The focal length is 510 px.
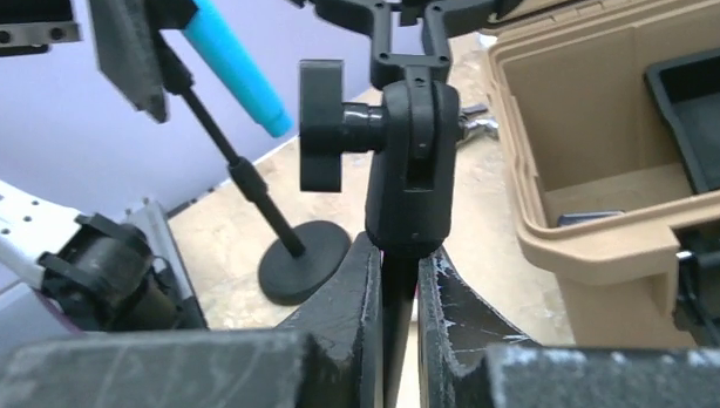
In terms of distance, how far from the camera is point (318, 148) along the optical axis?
106 mm

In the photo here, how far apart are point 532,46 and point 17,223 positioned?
466mm

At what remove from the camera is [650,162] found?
17.80 inches

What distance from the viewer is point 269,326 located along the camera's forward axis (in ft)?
1.739

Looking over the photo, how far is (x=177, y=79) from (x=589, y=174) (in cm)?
37.9

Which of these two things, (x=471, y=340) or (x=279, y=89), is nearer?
(x=471, y=340)

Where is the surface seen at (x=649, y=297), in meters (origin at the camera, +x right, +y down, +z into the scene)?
(0.162, 0.052, 0.272)

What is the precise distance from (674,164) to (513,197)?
267 millimetres

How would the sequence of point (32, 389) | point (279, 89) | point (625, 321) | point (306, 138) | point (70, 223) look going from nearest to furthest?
point (32, 389)
point (306, 138)
point (625, 321)
point (70, 223)
point (279, 89)

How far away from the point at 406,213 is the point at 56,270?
0.441 meters

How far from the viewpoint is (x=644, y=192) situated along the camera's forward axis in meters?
0.446

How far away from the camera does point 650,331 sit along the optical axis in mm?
296

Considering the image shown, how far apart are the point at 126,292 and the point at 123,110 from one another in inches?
13.46

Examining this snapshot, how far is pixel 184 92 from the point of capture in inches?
17.14

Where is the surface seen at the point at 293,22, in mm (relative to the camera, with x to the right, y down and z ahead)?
(-101, -280, 788)

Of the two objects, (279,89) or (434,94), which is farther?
(279,89)

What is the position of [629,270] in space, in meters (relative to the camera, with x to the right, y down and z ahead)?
(0.127, 0.031, 0.229)

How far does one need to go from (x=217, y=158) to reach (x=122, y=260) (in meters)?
0.358

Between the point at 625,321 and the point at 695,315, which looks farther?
the point at 625,321

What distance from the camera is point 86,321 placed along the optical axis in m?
0.487

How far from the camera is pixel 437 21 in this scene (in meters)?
0.124

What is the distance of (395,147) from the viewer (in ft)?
0.355

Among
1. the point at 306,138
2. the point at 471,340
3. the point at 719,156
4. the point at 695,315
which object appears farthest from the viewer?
the point at 719,156
